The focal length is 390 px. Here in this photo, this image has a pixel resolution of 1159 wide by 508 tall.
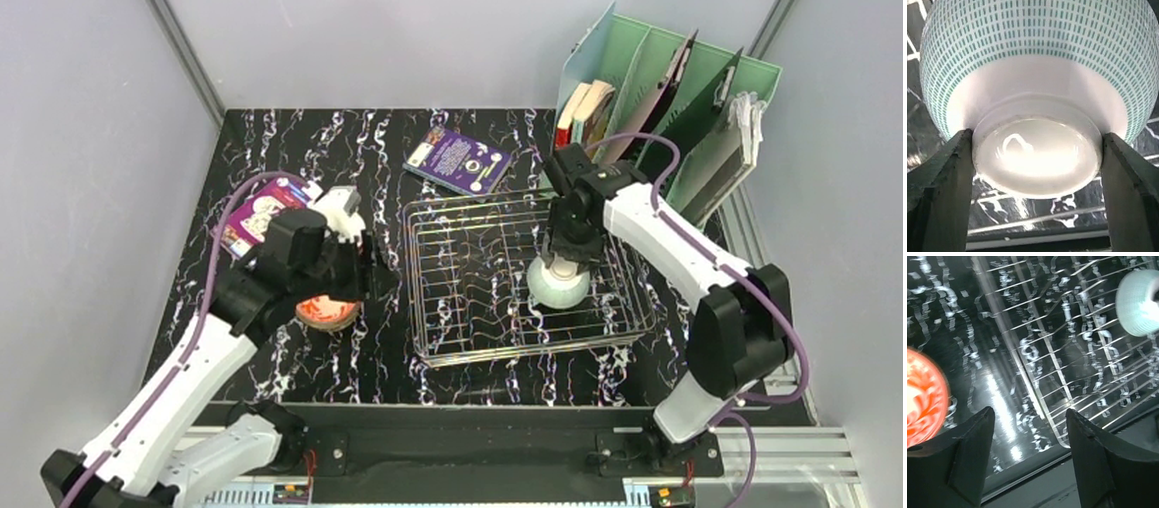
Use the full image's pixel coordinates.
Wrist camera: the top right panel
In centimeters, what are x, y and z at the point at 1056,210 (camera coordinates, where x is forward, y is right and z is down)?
(35.0, 2.1, 7.4)

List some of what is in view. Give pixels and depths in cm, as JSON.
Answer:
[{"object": "pale green patterned bowl", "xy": [1040, 38], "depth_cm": 13.0}]

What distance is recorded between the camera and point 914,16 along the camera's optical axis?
0.242 meters

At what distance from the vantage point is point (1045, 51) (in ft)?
0.426

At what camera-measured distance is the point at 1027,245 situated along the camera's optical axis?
15.31 inches

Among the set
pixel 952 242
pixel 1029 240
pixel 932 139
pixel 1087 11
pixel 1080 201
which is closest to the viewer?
pixel 952 242

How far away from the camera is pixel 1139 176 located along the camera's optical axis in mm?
100

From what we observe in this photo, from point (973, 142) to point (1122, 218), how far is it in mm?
57

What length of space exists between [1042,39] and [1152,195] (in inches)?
2.60

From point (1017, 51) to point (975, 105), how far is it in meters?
0.025

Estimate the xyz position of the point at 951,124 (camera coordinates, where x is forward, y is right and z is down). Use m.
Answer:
(0.152, -0.032, -0.001)

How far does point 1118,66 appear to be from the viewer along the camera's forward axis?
13.9cm

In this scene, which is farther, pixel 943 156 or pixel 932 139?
pixel 932 139

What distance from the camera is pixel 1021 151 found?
0.142m

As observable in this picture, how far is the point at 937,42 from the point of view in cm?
14.7

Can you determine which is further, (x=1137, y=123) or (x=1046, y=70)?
(x=1137, y=123)

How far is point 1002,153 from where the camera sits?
0.142 metres

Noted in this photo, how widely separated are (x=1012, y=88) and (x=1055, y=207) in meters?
0.234
